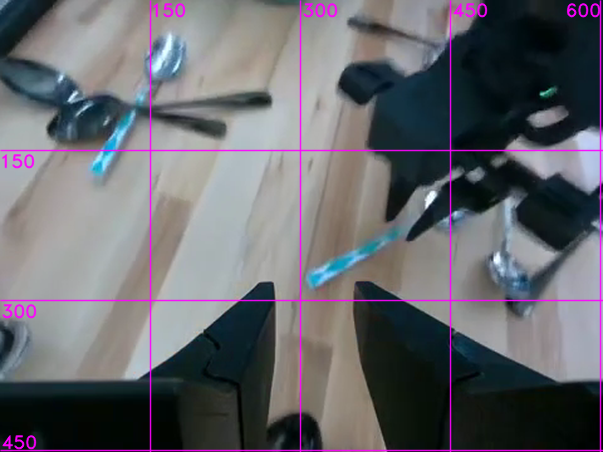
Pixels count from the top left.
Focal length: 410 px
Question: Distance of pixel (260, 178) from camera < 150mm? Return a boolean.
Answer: false

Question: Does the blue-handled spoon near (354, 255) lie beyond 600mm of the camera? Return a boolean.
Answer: false

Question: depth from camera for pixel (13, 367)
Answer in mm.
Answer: about 216mm

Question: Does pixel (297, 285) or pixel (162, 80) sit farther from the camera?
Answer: pixel (162, 80)

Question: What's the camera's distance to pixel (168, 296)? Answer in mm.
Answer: about 288mm

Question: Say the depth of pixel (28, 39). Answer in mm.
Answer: about 388mm

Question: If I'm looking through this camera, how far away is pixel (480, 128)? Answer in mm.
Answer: about 212mm

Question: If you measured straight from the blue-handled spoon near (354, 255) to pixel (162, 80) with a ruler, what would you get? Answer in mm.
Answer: about 250mm

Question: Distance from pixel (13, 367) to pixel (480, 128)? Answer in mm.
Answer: about 283mm

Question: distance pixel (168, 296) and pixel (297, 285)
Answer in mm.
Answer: about 95mm

